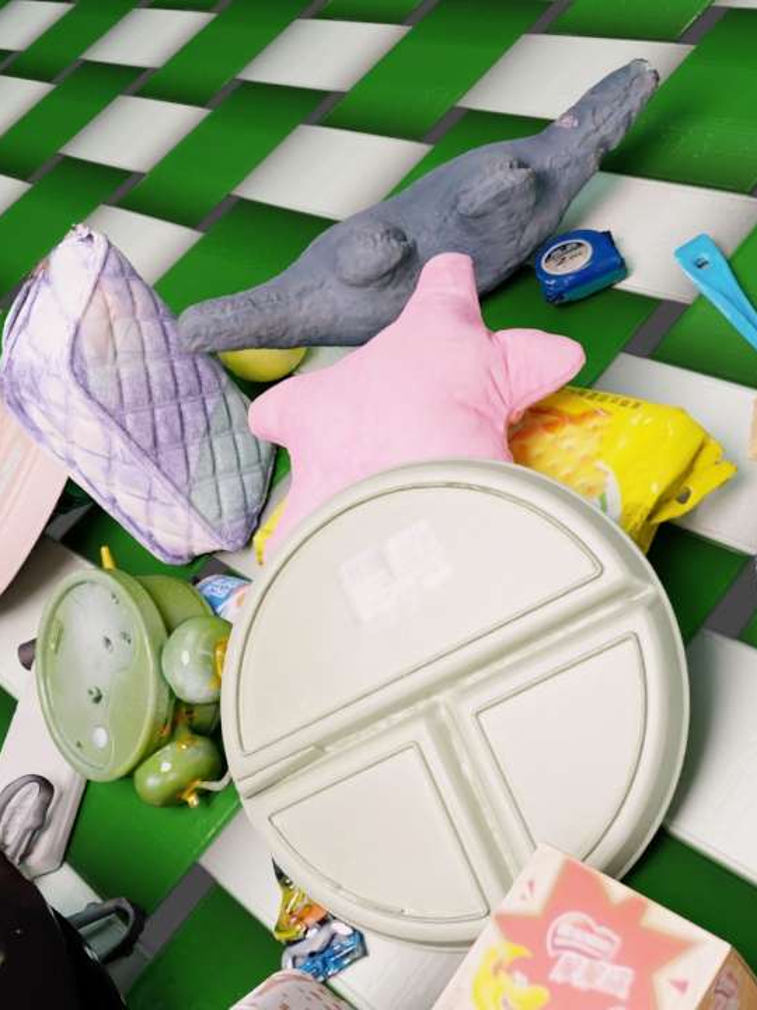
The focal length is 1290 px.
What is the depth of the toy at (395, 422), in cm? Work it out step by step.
Opposite edges: (261, 560), (547, 332)
Physical size parallel to the image plane ≈ 19.0 cm
Size in pixels = √((547 − 261)² + (560 − 332)²) = 366 px
Depth = focal length × physical size / size in pixels = 1290 × 19.0 / 366 = 67.0 cm
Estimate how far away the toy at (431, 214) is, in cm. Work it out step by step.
Opposite edges: (181, 346), (661, 73)
Physical size parallel to the image plane ≈ 36.4 cm
Size in pixels = √((661 − 181)² + (346 − 73)²) = 552 px
Depth = focal length × physical size / size in pixels = 1290 × 36.4 / 552 = 85.1 cm
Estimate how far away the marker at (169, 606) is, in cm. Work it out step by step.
Opposite edges: (16, 649), (204, 599)
Physical size parallel to the image plane ≈ 12.4 cm
Size in pixels = √((204 − 16)² + (649 − 599)²) = 195 px
Depth = focal length × physical size / size in pixels = 1290 × 12.4 / 195 = 82.0 cm
